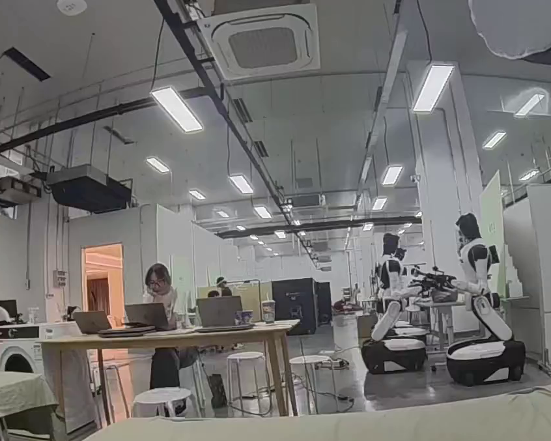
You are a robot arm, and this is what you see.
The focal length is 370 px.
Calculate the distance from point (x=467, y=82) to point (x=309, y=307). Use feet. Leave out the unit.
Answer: 19.6
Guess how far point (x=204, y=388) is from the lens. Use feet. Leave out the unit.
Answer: 10.1
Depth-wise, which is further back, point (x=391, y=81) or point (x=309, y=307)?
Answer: point (x=309, y=307)
